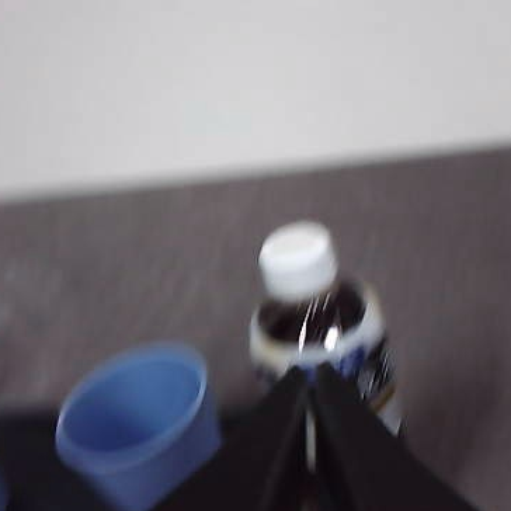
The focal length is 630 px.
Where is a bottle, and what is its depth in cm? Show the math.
Pixel: (319, 316)
Edges: (250, 348), (382, 320)
Size in pixels = √((382 − 250)² + (348 − 320)²) = 135 px
Actual size ≈ 5.9 cm
Depth = focal length × actual size ÷ size in pixels = 630 × 5.9 ÷ 135 = 27.5 cm
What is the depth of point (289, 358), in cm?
26.4
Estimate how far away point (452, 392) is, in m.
0.449
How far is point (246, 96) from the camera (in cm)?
76.9
